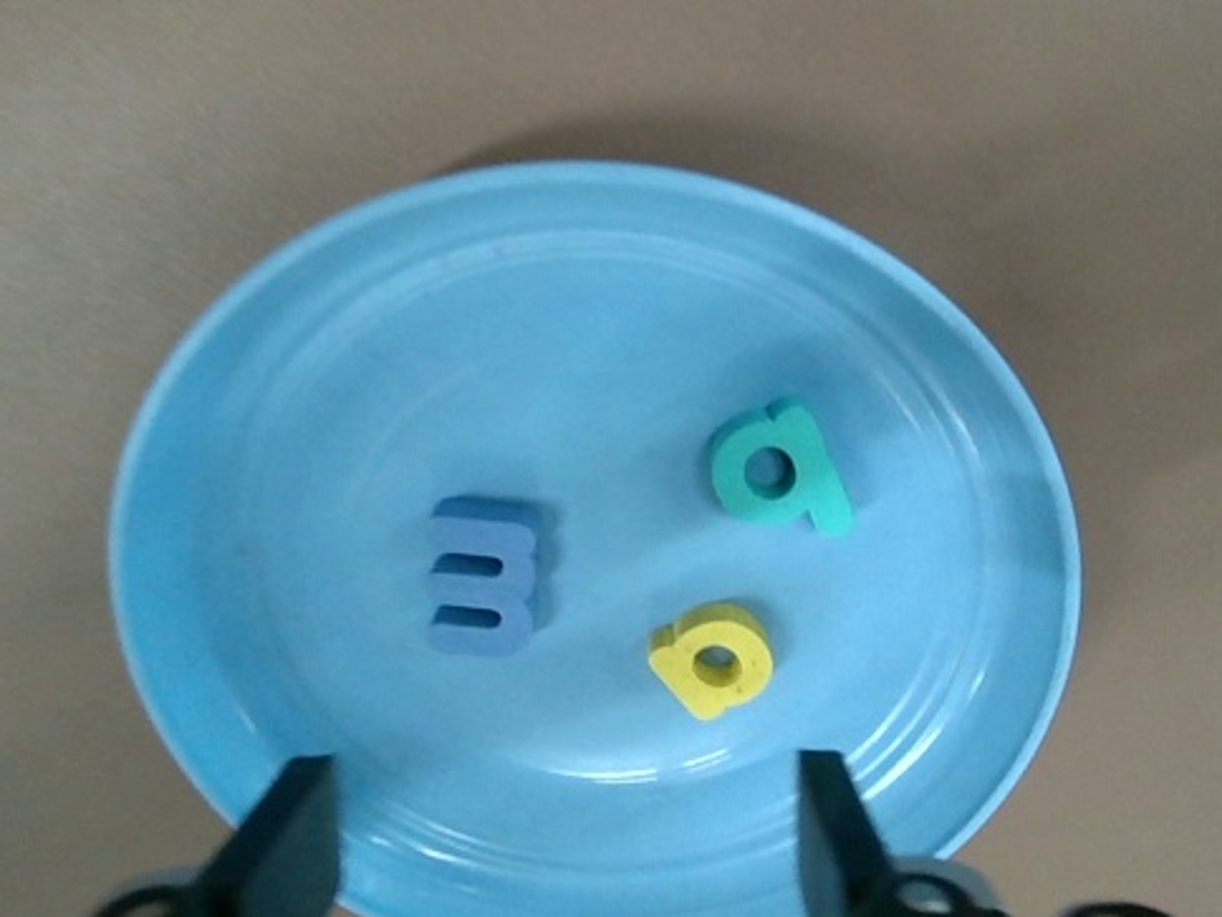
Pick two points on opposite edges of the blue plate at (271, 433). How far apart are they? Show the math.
Real size ≈ 19.4 cm
Edges: (109, 568), (1079, 568)
Apparent size = 1079 - 109 = 970 px
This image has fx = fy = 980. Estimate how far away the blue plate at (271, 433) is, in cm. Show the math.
Distance = focal length × real size / apparent size = 980 × 19.4 / 970 = 19.6 cm
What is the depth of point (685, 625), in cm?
21.7
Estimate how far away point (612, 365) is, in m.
0.196
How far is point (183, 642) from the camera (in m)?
0.211
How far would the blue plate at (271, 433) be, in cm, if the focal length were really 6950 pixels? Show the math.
Distance = focal length × real size / apparent size = 6950 × 19.4 / 970 = 139.0 cm
